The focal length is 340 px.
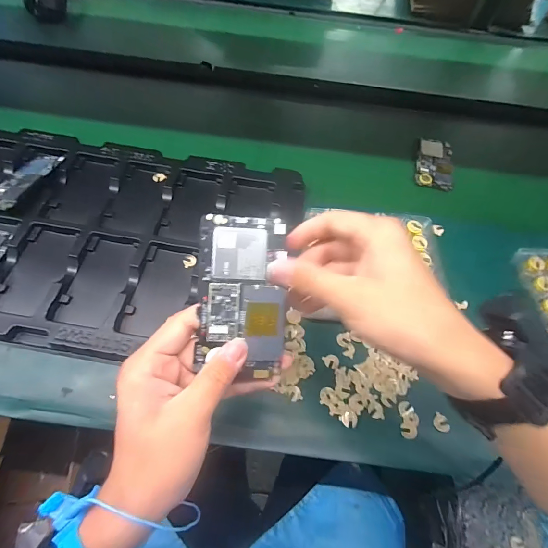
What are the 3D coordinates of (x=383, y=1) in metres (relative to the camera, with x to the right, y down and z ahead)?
(0.324, -0.803, 1.000)

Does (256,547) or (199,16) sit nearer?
(256,547)

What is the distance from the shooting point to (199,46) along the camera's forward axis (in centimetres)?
103.6

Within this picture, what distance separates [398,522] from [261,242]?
19.17 inches

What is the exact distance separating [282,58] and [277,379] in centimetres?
106.8

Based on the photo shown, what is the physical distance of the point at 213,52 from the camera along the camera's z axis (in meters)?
1.05

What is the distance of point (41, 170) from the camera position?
0.49 metres

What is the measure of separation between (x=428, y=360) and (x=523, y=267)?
366 millimetres

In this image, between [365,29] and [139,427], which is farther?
[365,29]

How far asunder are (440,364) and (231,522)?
43.3 centimetres

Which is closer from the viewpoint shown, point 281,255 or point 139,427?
point 139,427

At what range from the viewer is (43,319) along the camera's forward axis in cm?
40.6

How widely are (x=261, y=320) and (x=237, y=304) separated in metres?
0.02

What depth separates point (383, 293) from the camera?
225 mm

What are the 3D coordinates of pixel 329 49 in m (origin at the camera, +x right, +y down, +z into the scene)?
(0.160, -0.651, 0.984)

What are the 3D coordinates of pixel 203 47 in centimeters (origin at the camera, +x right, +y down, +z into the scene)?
(-21.7, -69.4, 103.9)

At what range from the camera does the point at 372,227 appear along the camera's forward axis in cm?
23.9

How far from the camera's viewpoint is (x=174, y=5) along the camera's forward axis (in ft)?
3.11

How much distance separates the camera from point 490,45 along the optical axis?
0.86 meters

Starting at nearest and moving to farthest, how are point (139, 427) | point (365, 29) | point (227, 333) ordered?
point (139, 427)
point (227, 333)
point (365, 29)

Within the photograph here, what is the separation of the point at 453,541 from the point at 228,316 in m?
0.47

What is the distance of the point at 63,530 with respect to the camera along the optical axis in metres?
0.22

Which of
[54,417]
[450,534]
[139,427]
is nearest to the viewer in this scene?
[139,427]
